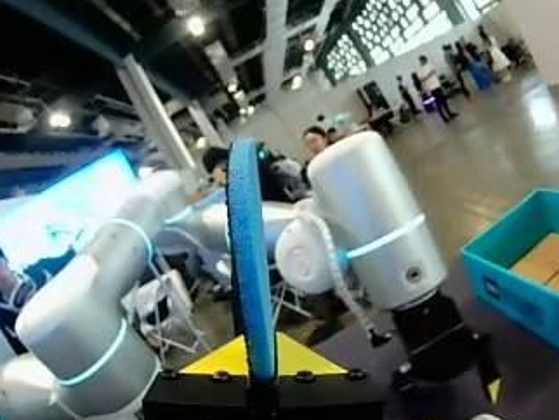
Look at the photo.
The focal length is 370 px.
Question: Which sits closer to the camera, pixel column 443, row 19 or pixel column 115, row 47, in this frame?
Answer: pixel column 115, row 47

Question: Would you say pixel column 466, row 223 sits under 2 metres away from the camera? (yes/no)
Answer: no

Question: Is the distance from the camera to pixel column 13, row 212 smaller than the distance from the camera to pixel column 377, row 275? (yes/no)
Answer: no

